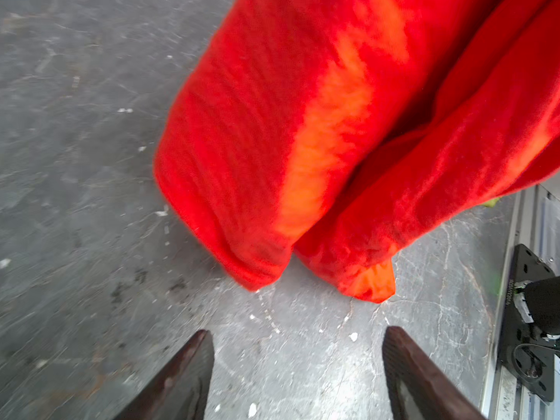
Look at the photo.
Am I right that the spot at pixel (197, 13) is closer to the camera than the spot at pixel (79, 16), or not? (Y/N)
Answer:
N
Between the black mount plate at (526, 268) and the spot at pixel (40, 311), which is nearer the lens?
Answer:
spot at pixel (40, 311)
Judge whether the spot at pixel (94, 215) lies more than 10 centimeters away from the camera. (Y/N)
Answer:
Y
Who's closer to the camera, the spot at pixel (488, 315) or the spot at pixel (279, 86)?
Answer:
spot at pixel (279, 86)
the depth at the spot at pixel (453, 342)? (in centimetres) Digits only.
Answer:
29.3
